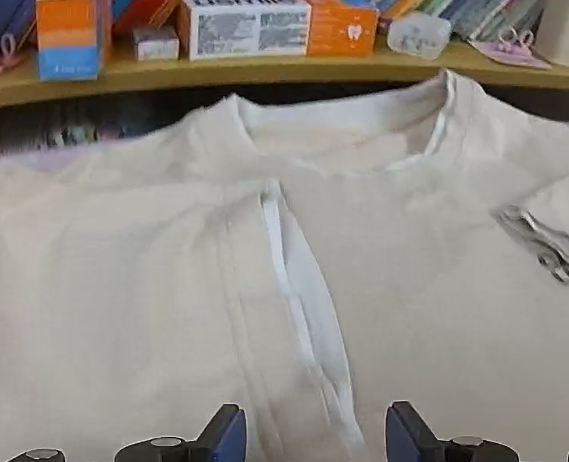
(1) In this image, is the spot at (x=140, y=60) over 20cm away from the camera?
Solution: Yes.
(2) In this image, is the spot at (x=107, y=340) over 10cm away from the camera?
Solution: Yes.
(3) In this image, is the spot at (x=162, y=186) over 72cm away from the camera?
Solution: No.
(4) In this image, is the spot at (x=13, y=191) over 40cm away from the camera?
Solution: No.
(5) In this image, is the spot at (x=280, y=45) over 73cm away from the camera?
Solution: No.
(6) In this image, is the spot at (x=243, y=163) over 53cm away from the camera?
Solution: No.
